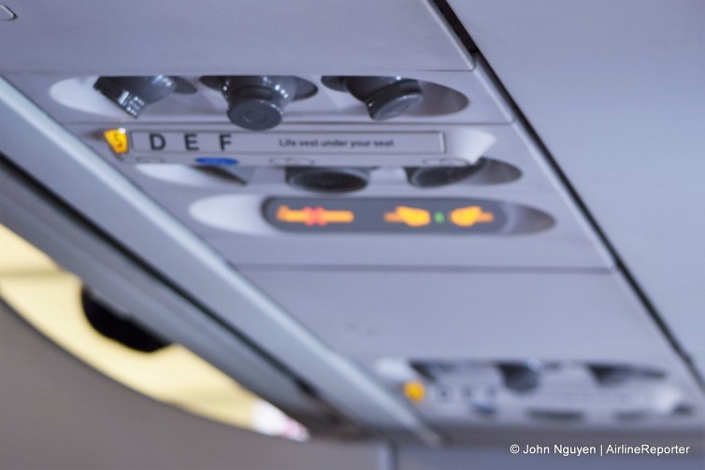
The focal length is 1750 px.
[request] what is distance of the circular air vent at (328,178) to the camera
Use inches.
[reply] 38.1in
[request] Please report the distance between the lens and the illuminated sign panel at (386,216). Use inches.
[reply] 39.5in
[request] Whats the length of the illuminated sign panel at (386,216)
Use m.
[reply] 0.139m
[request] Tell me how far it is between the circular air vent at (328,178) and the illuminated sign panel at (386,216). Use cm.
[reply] 5.2cm
